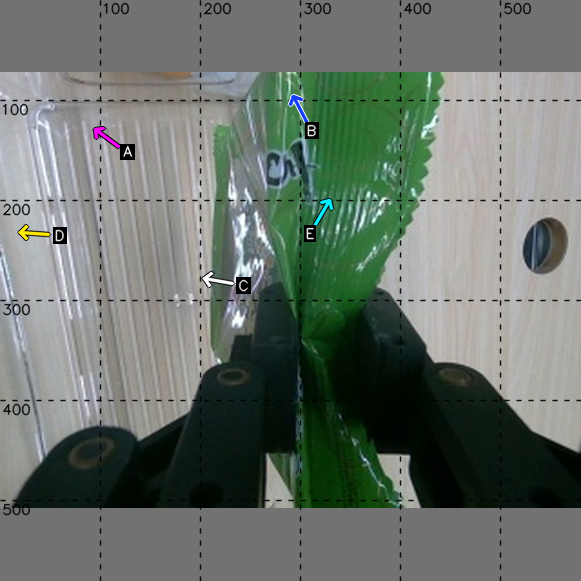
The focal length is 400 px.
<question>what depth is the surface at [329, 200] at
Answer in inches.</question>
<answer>3.3in.</answer>
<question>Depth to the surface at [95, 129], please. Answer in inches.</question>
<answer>9.4in.</answer>
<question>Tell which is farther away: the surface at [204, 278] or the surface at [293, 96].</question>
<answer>The surface at [204, 278].</answer>
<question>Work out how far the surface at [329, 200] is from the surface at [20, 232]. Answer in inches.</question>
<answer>9.2in.</answer>
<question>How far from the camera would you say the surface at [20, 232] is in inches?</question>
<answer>9.4in.</answer>
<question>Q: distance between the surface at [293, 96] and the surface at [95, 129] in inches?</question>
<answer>8.2in.</answer>
